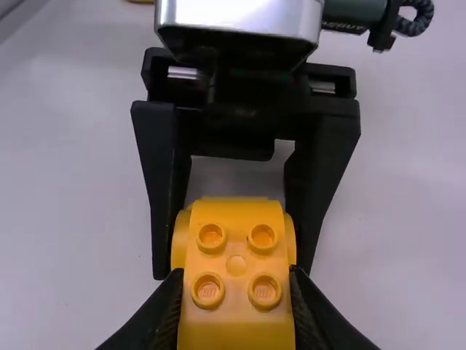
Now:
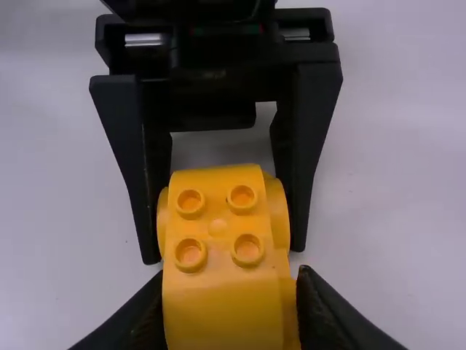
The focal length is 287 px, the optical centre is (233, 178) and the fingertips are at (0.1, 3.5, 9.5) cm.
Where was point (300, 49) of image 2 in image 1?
[325, 102]
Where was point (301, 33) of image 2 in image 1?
[328, 86]
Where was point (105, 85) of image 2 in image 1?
[146, 110]
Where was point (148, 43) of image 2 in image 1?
[188, 76]
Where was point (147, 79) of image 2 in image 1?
[181, 107]
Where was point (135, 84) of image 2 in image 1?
[173, 112]
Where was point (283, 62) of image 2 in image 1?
[309, 111]
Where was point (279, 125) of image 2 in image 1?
[295, 164]
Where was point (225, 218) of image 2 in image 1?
[245, 256]
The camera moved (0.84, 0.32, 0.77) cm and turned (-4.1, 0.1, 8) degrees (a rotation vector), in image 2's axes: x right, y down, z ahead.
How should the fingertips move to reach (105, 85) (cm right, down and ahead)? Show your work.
In image 1: (146, 110)
Lens distortion: small
With the camera's turn undone = (146, 110) rotated by (4.1, -0.1, -8) degrees = (134, 101)
Shift in x = 134 - 105 = 29 px
Pixels from centre = 134 - 233 = -99 px
Depth = (focal length * move right - pixels from centre * move ahead) / shift = (287 * 0.84 - (-99) * 0.77) / 29 = (241.08 - (-76.23)) / 29 = 317.31 / 29 = 10.9 cm
Right of the camera = (x - centre x) * depth / focal length = (105 - 233) * 10.9 / 287 = -4.9 cm
Down from the camera = (y - centre y) * depth / focal length = (85 - 178) * 10.9 / 287 = -3.5 cm
From the fingertips = (right, down, depth) - fingertips = (-4.9, -3.5, 10.9) - (0.1, 3.5, 9.5) = (-5.0, -7.0, 1.4) cm
Between the fingers? no
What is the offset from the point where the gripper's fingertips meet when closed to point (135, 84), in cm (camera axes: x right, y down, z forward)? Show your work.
In image 1: (173, 112)
Lens distortion: small
With the camera's turn undone = (173, 112) rotated by (4.1, -0.1, -8) degrees = (161, 99)
Shift in x = 161 - 135 = 26 px
Pixels from centre = 161 - 233 = -72 px
Depth = (focal length * move right - pixels from centre * move ahead) / shift = (287 * 0.84 - (-72) * 0.77) / 26 = (241.08 - (-55.44)) / 26 = 296.52 / 26 = 11.4 cm
Right of the camera = (x - centre x) * depth / focal length = (135 - 233) * 11.4 / 287 = -3.9 cm
Down from the camera = (y - centre y) * depth / focal length = (84 - 178) * 11.4 / 287 = -3.7 cm
From the fingertips = (right, down, depth) - fingertips = (-3.9, -3.7, 11.4) - (0.1, 3.5, 9.5) = (-4.0, -7.2, 1.9) cm
Between the fingers? no
